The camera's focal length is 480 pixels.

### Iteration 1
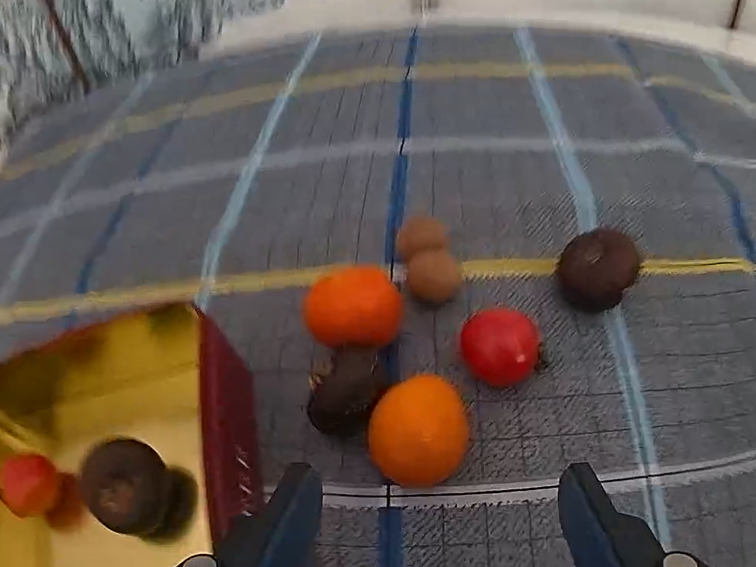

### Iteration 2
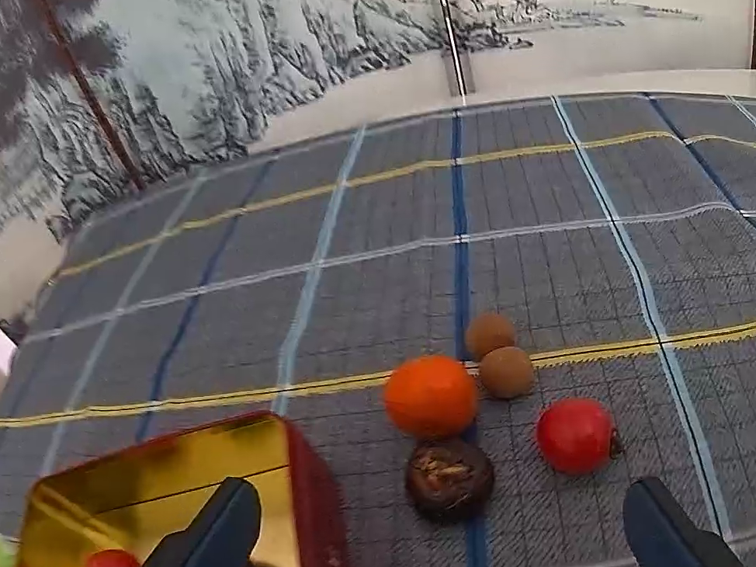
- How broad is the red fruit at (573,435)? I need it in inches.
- 1.3 in
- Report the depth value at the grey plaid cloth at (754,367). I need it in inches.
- 8.2 in
